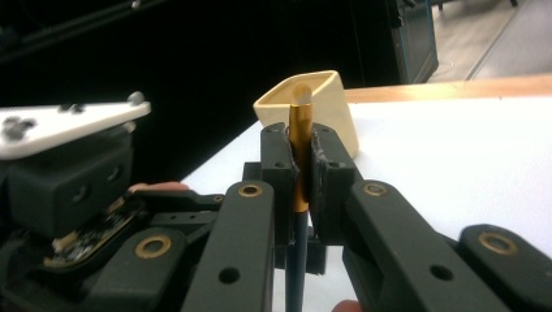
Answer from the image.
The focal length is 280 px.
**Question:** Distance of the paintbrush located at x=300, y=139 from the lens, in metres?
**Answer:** Approx. 0.102 m.

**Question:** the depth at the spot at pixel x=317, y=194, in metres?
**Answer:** Approx. 0.087 m.

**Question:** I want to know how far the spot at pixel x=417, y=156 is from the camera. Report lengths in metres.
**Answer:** Approx. 0.317 m.

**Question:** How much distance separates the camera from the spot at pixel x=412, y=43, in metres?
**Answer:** Approx. 1.597 m.

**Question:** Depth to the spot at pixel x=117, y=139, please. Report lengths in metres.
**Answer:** Approx. 0.132 m.

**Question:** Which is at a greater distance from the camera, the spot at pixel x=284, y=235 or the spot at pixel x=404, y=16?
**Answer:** The spot at pixel x=404, y=16.

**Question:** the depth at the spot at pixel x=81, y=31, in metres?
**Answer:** Approx. 0.901 m.

